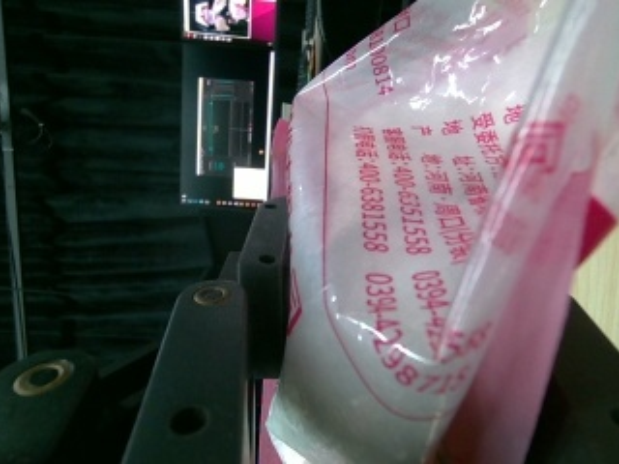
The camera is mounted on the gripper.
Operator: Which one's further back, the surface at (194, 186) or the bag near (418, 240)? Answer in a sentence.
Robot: Of the surface at (194, 186) and the bag near (418, 240), the one sitting further away is the surface at (194, 186).
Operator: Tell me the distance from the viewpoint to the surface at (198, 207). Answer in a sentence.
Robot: The surface at (198, 207) has a depth from the camera of 6.4 ft.
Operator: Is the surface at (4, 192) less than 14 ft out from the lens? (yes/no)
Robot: Yes.
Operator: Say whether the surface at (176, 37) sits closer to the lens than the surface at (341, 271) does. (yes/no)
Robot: No.
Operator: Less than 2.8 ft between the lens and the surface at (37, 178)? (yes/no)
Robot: No.
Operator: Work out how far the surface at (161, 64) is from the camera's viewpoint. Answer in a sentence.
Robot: The distance between the lens and the surface at (161, 64) is 6.5 ft.
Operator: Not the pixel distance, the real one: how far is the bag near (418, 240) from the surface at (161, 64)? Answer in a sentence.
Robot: Going straight from the bag near (418, 240) to the surface at (161, 64) covers 7.2 ft.
